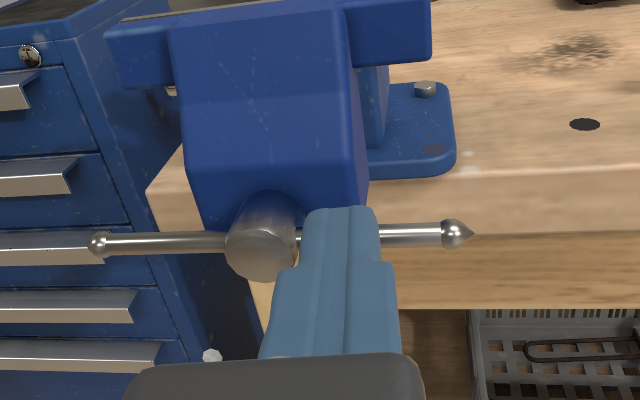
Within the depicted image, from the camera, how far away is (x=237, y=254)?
0.21m

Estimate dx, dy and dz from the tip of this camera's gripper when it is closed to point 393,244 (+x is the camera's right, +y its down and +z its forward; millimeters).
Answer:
(21, 3, 46)

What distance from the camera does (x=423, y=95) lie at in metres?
0.39

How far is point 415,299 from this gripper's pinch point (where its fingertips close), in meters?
0.32

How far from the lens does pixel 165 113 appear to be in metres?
0.63

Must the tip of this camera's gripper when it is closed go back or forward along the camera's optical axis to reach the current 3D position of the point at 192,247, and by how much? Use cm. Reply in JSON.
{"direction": "forward", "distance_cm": 6.3}

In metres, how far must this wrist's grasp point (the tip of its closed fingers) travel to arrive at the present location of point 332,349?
0.06

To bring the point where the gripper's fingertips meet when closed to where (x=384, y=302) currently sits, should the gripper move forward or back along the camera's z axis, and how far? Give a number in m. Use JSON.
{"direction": "back", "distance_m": 0.048}

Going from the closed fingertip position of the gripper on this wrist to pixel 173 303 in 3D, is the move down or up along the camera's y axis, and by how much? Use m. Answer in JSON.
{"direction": "down", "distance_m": 0.115}

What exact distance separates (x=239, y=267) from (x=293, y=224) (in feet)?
0.09

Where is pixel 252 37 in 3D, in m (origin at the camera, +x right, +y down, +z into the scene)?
(-0.027, -0.065, 0.211)

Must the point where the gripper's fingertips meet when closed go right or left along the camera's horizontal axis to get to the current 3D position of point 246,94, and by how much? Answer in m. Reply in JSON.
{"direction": "left", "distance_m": 0.038}

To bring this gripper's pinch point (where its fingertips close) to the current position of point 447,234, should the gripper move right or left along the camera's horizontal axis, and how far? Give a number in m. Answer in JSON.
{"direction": "right", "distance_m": 0.040}

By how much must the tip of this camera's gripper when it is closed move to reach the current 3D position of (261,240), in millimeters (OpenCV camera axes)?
(-30, 2, 46)

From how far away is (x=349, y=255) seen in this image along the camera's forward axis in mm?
127

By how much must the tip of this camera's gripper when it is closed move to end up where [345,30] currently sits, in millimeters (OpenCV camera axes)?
(3, -81, 51)

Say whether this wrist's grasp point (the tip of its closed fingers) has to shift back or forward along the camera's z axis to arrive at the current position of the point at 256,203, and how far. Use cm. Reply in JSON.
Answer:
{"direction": "forward", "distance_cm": 5.8}

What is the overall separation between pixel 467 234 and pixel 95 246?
15.6 cm

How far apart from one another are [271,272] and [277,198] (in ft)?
0.10

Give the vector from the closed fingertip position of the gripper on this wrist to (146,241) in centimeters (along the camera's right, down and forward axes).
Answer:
(-8.2, 0.4, 6.7)
